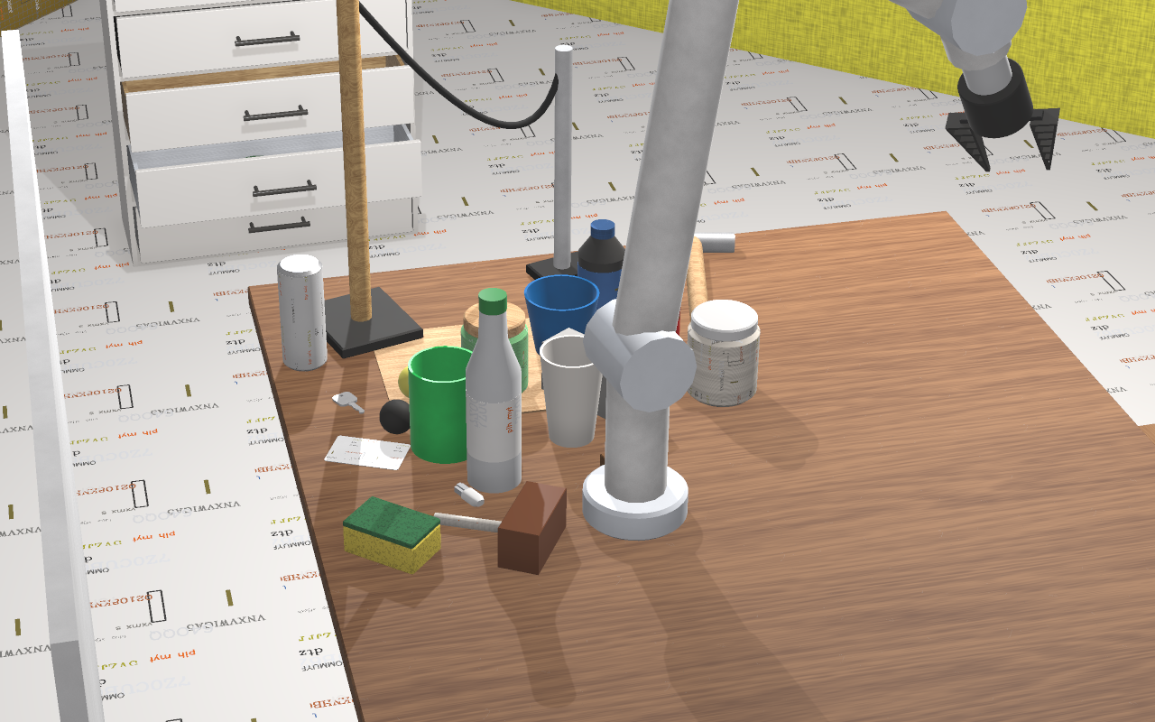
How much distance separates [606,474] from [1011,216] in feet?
8.714

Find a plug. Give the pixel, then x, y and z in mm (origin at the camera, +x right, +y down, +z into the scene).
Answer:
(469, 495), at (-117, 145, 2388)

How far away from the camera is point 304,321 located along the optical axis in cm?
259.6

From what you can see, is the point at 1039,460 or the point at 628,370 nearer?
the point at 628,370

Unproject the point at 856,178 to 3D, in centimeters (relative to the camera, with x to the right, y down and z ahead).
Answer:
(62.8, -41.1, 495.9)

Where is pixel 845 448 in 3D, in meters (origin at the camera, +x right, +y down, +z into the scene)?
(0.304, 0.100, 2.498)

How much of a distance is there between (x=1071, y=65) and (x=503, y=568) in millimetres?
3274

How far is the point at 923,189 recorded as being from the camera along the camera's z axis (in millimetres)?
4910

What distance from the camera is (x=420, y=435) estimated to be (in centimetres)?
245.6

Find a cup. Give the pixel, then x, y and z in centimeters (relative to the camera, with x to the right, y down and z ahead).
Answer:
(569, 391), at (-0.9, 3.4, 244.7)

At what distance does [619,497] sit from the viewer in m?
2.340

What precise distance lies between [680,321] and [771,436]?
0.282 m

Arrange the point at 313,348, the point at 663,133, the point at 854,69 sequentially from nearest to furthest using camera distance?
the point at 663,133, the point at 313,348, the point at 854,69

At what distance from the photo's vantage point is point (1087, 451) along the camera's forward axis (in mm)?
2499

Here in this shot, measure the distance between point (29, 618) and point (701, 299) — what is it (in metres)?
1.375

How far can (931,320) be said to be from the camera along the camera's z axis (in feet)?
9.049

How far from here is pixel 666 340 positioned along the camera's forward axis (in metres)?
2.229

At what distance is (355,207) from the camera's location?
2626 millimetres

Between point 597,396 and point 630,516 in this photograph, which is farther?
point 597,396
